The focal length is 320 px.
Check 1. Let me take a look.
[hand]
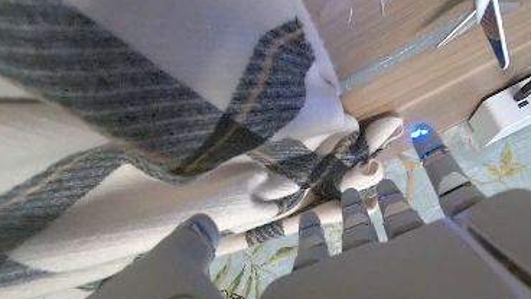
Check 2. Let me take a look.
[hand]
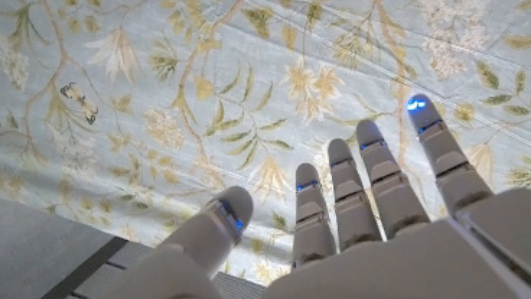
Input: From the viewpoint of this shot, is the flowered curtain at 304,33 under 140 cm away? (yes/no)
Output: Yes
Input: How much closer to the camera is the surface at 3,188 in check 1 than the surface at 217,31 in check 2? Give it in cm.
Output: 44.1 cm
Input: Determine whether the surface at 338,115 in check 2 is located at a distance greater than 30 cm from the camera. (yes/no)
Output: Yes
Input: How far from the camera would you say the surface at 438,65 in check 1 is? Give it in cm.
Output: Roughly 25.8 cm
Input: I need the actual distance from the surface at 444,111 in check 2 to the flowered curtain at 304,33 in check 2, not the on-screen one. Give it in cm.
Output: Roughly 26.9 cm
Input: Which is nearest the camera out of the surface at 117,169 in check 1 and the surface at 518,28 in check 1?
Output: The surface at 117,169 in check 1
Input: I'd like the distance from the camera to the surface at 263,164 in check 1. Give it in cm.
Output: Roughly 25.4 cm
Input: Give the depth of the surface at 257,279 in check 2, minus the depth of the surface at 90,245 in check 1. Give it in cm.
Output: 56.7 cm
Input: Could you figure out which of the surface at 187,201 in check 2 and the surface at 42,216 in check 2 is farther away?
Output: The surface at 42,216 in check 2
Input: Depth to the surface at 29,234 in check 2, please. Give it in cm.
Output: Roughly 143.5 cm
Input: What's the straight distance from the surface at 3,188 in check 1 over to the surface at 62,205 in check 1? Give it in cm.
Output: Roughly 3.5 cm
